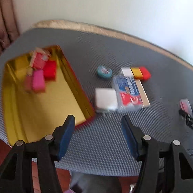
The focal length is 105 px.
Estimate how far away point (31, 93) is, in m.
0.23
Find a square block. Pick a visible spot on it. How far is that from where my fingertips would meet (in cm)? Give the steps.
Where the fingertips would meet: at (97, 115), depth ≈ 13.1 cm
Square block: at (106, 98), depth ≈ 22.5 cm
Forward = object depth - fingertip depth = 22.5 - 13.1 = 9.4 cm
Right of the fingertips ≈ 1.8 cm
Down from the fingertips ≈ -1.2 cm
Total distance = √(forward² + right² + down²) = √(9.4² + 1.8² + (-1.2)²) = 9.6 cm
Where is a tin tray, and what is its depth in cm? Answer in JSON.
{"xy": [80, 90], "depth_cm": 21.3}
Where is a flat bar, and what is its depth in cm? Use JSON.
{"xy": [144, 95], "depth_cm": 25.9}
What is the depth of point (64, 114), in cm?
22.0
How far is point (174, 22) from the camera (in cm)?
36.5
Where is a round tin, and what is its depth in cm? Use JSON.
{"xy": [104, 72], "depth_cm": 28.5}
